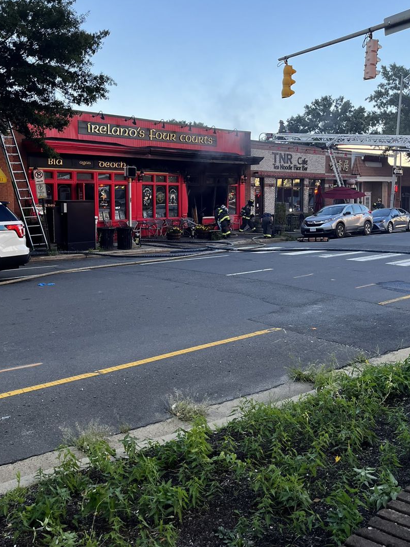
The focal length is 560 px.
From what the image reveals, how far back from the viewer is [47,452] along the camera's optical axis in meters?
4.33

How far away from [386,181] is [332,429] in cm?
4596

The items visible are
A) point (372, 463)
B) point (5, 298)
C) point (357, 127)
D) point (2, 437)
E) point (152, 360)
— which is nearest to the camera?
point (372, 463)

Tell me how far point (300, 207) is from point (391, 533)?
117ft

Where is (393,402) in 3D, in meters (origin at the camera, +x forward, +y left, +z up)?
(4.95, -1.62, -1.10)

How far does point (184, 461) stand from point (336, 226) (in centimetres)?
2602

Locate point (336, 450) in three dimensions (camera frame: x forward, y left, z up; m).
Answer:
(3.89, -0.88, -1.19)

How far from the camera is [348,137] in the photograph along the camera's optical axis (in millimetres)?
37051

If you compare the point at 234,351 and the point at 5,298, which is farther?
the point at 5,298

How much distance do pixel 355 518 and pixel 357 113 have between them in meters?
67.3

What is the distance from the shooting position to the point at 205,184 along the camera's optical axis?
30743 mm

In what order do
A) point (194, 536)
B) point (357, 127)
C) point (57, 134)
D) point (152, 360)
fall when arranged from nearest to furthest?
point (194, 536) < point (152, 360) < point (57, 134) < point (357, 127)

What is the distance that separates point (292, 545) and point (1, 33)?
1590 centimetres

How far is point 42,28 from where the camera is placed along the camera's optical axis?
15877 millimetres

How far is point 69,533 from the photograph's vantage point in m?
2.78

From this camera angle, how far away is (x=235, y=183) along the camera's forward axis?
106 feet

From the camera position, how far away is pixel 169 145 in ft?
94.3

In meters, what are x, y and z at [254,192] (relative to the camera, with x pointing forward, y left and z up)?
(33.91, -3.00, 4.98)

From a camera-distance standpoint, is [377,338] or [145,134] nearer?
[377,338]

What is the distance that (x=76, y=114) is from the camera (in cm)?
2324

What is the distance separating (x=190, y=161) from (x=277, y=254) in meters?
11.4

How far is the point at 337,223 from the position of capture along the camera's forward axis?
2863 centimetres

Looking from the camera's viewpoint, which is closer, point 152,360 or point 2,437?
point 2,437
